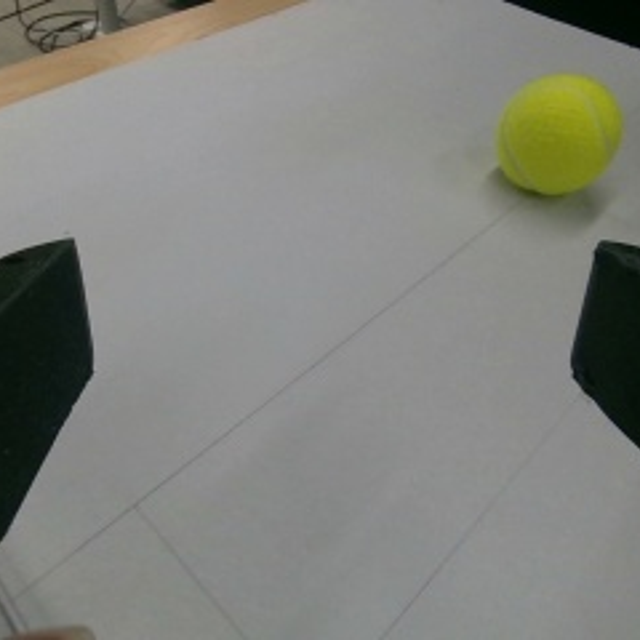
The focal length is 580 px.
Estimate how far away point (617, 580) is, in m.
0.199
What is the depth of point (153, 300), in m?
0.277
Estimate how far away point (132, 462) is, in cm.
21.8
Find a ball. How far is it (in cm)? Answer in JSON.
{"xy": [561, 137], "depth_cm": 30.9}
